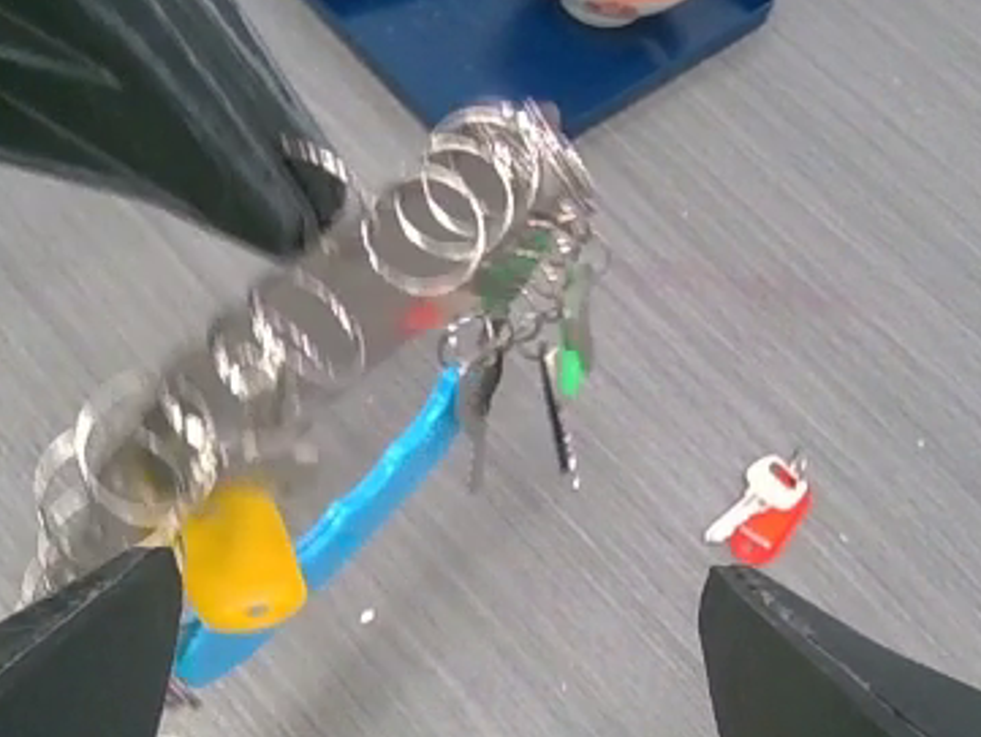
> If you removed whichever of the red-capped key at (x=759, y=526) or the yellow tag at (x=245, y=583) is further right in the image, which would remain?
the yellow tag
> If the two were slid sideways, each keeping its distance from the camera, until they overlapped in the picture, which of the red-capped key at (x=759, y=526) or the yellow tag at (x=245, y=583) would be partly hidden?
the red-capped key
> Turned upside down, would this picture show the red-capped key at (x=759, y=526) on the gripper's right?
no
